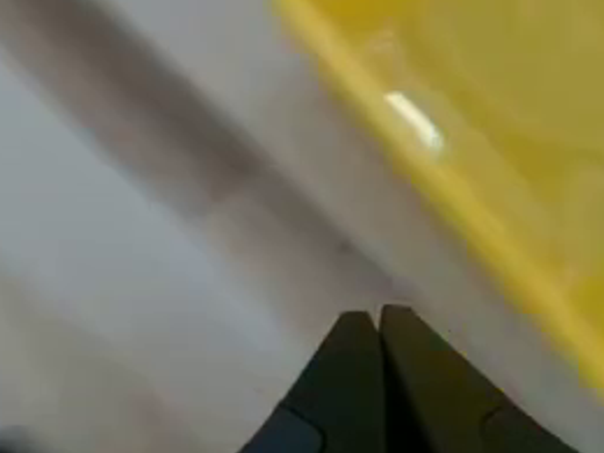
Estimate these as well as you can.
[request] How far off is pixel (328,428) from whoever took this picture?
[reply] Estimated at 69 millimeters.
[request] At what distance from the camera does pixel (19,410) appear?
[reply] Pixel (19,410) sits about 228 millimeters away.
[request] camera to pixel (68,268) distance pls
[reply] 237 millimeters.
[request] How far away does pixel (8,305) sit from the point where this was shot?
[reply] I'd estimate 233 millimeters.
